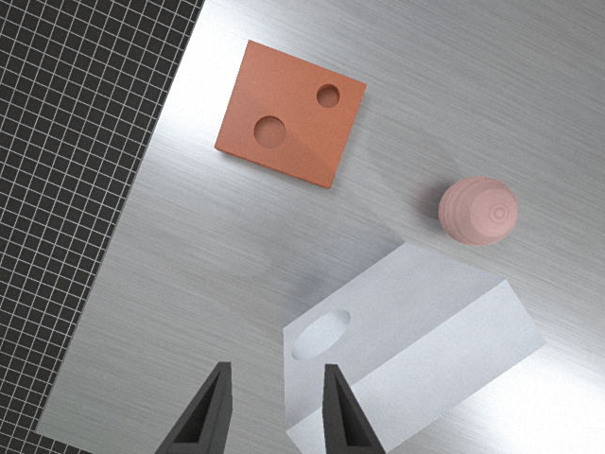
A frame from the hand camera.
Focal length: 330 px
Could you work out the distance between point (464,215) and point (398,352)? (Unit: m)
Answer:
0.092 m
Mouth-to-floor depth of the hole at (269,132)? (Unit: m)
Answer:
0.005 m
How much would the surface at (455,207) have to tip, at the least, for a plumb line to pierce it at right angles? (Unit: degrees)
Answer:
64 deg
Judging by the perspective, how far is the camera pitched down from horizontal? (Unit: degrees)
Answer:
83 deg
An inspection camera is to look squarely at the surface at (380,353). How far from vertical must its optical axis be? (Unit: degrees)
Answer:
90 deg
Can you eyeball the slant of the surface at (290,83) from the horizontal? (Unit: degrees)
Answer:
0 deg
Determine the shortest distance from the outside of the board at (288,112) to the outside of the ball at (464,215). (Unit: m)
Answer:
0.063 m
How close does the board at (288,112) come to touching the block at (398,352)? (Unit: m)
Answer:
0.056 m
